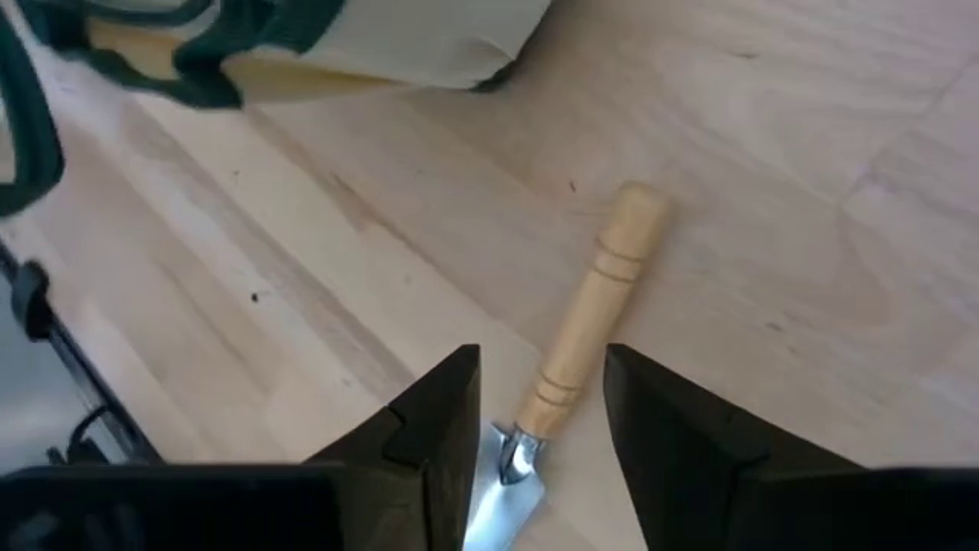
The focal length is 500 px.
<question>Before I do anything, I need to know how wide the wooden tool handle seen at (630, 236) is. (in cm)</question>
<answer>Approx. 1.5 cm</answer>
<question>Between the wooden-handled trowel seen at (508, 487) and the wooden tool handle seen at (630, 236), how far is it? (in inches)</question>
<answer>Approx. 4.2 in</answer>
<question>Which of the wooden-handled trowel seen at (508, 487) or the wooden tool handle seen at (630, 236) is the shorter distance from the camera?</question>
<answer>The wooden tool handle</answer>
